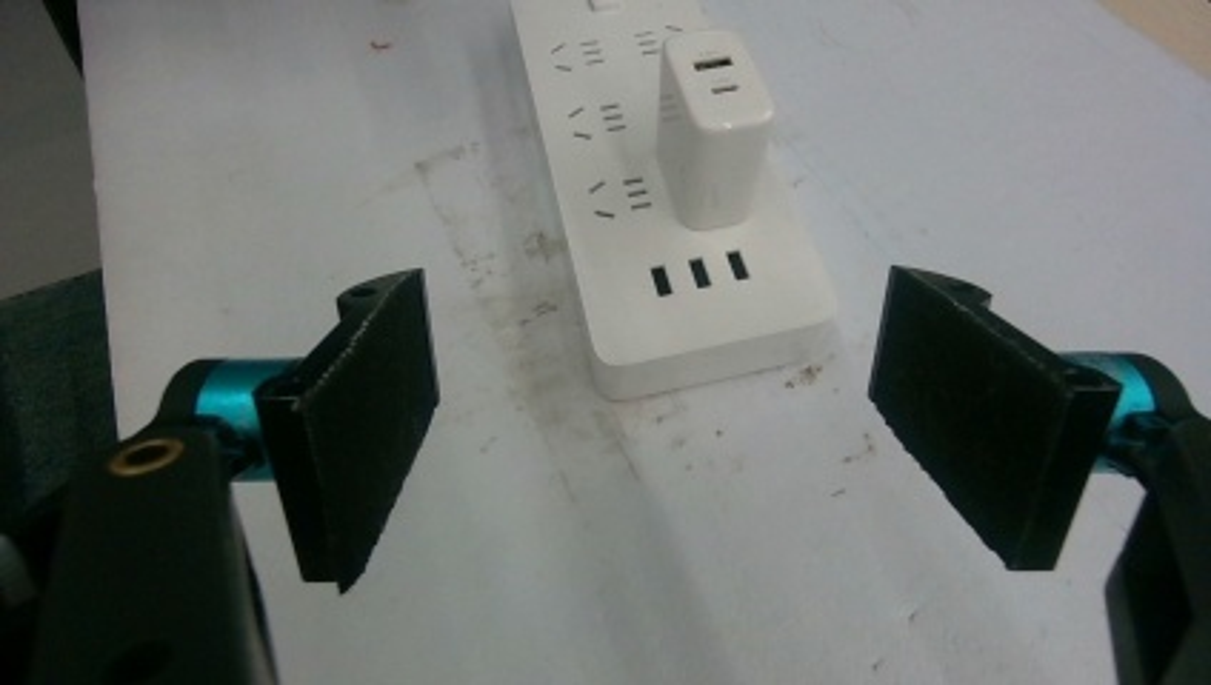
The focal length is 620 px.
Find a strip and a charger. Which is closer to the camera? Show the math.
Strip: at (672, 215), depth ~ 22.8 cm
Charger: at (715, 135), depth ~ 18.7 cm
Compare the depths: 18.7 < 22.8
Answer: charger
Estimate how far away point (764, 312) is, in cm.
20.6
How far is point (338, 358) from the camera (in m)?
0.08
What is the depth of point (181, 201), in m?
0.28
